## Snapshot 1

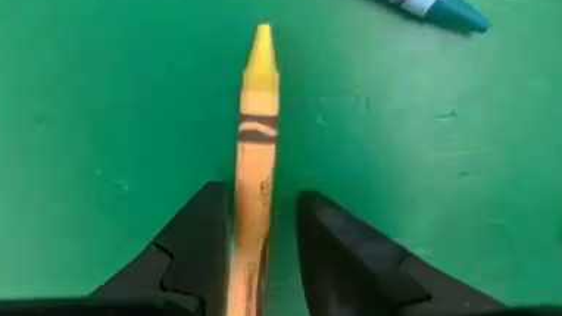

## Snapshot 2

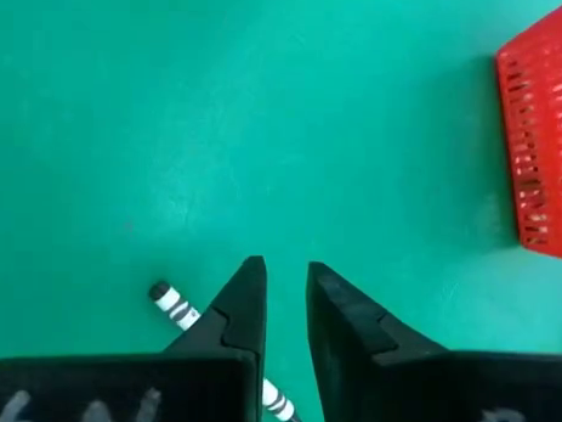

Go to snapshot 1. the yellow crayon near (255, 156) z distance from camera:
10.5 cm
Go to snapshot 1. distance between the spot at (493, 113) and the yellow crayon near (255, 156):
5.4 cm
